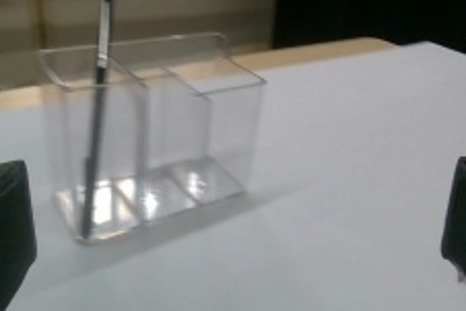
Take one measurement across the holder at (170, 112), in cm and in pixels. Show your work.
Real size ≈ 11.4 cm
Edge pixels: (149, 39), (168, 215)
Apparent size = √((168 − 149)² + (215 − 39)²) = 177 px
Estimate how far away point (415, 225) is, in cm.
30.4
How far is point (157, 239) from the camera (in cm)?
27.5
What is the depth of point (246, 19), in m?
1.930
